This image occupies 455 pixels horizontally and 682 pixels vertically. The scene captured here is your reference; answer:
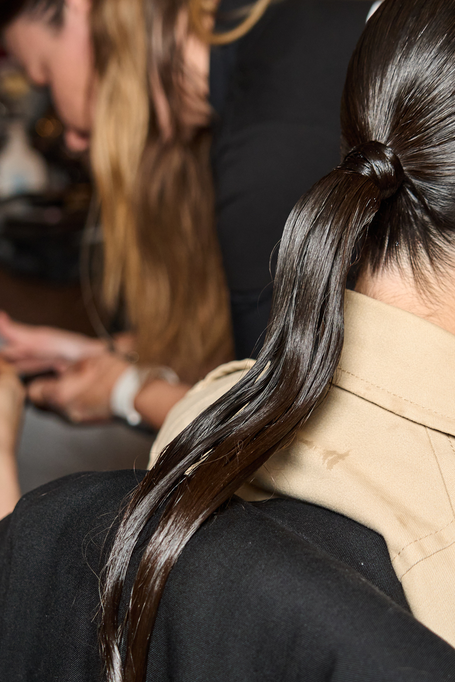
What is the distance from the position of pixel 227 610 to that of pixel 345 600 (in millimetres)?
69

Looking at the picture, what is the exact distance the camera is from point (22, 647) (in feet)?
2.16

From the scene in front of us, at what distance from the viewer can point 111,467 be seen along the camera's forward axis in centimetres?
129

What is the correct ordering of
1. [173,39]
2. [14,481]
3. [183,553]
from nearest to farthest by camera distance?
1. [183,553]
2. [14,481]
3. [173,39]

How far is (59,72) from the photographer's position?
4.49 feet

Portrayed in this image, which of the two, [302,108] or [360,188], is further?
[302,108]

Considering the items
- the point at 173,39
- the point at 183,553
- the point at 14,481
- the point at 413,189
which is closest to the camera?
the point at 183,553

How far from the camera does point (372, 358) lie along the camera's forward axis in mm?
647

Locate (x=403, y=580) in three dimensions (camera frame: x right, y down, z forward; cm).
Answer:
(10, 14, 58)

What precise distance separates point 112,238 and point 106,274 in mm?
92

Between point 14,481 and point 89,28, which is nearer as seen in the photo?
point 14,481

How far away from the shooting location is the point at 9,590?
0.66 metres

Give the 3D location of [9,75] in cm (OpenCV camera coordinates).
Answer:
(-58, -71, 269)

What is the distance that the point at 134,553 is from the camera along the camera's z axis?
59 cm

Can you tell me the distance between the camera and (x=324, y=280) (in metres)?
0.62

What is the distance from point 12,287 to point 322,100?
1.05 m

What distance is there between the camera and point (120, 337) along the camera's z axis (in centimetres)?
158

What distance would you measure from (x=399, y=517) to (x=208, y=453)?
0.39 ft

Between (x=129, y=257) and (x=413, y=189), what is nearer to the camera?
(x=413, y=189)

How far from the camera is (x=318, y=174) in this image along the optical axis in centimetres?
100

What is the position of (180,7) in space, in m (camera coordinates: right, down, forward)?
(-0.06, -0.40, 1.22)

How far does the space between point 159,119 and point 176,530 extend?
2.74 feet

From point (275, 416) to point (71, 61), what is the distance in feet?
2.88
